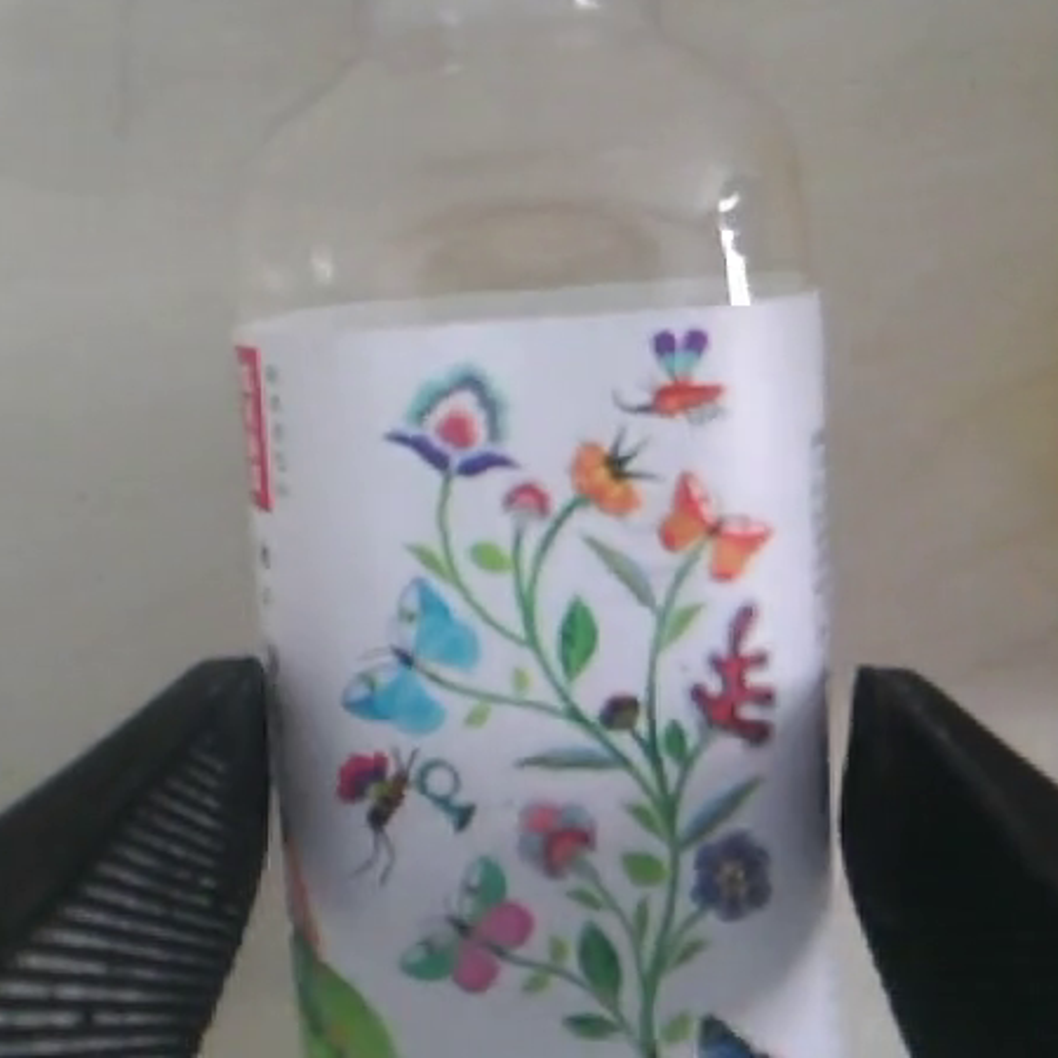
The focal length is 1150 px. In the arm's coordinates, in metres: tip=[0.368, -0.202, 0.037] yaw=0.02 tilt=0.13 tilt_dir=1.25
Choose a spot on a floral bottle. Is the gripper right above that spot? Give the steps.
Floral bottle: pixel (539, 638)
Going straight down, the gripper lands at: (573, 749)
Error right in the image ≈ -0.004 m
Error up in the image ≈ 0.015 m
Image right, in the arm's axes = (cos(yaw), sin(yaw)) = (cos(0.02), sin(0.02)) = (1.000, 0.020)
Image up, in the arm's axes = (-sin(yaw), cos(yaw)) = (-0.020, 1.000)
Move = error right × image right + error up × image up = -0.004 × (1.000, 0.020) + 0.015 × (-0.020, 1.000) = (-0.004, 0.015) m
New position = tip + move = (0.368, -0.202) + (-0.004, 0.015) = (0.364, -0.187) m
Distance to move = √((-0.004)² + 0.015²) = 0.016 m
Lined up (within 0.02 m)? 0.016 < 0.02, so yes
